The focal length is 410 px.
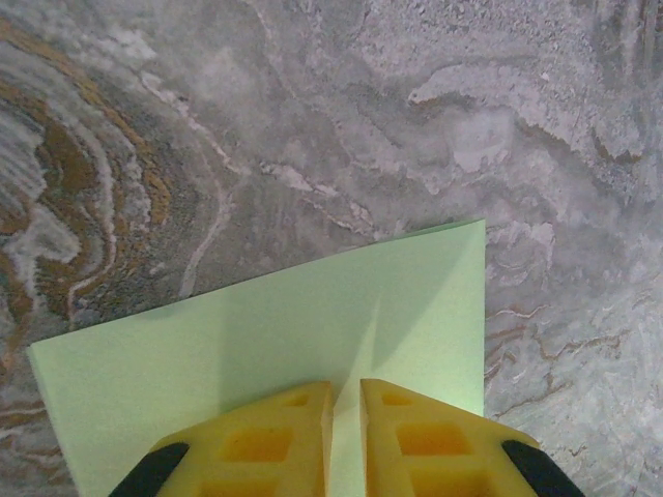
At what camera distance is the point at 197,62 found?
0.066 m

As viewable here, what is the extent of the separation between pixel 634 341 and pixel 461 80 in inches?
6.38

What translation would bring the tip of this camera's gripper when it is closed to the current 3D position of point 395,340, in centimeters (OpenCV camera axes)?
(1.3, -1.3, 0.7)

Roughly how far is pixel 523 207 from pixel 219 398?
99 mm

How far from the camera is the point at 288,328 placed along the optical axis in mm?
85

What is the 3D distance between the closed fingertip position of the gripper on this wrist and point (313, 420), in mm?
24

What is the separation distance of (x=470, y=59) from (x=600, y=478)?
0.207 m

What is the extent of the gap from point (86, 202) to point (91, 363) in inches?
1.05

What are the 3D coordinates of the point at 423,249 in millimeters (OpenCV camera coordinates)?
(21, 0, 100)

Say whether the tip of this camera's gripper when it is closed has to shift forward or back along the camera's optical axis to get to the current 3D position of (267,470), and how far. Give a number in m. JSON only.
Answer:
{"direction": "back", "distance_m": 0.035}

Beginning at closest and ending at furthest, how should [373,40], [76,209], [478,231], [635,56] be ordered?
[76,209], [373,40], [478,231], [635,56]

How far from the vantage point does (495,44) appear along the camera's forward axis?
0.102 meters

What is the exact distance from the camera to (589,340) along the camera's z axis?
0.528ft

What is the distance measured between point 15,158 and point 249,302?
4.3 centimetres

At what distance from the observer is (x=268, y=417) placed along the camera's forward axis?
2.83 inches

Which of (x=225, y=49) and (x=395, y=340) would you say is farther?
(x=395, y=340)

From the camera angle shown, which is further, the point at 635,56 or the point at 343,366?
the point at 635,56

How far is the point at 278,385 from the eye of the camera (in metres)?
0.087

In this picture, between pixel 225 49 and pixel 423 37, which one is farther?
pixel 423 37

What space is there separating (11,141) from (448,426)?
8.0cm

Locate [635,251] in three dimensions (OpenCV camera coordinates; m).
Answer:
(0.125, 0.001, 0.168)

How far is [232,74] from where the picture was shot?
0.070 meters

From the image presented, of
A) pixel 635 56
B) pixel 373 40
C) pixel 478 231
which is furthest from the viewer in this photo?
pixel 635 56

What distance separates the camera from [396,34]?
86mm

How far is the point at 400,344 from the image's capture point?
0.333 ft

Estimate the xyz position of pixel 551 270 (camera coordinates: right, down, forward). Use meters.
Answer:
(0.072, 0.007, 0.136)

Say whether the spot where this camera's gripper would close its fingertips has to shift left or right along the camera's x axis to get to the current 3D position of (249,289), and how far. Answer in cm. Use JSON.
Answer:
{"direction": "left", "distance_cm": 1.8}
